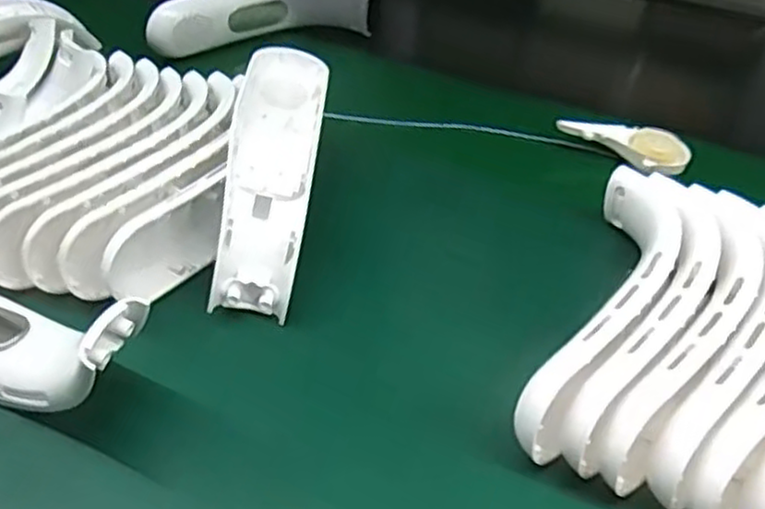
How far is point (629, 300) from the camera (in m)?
0.364
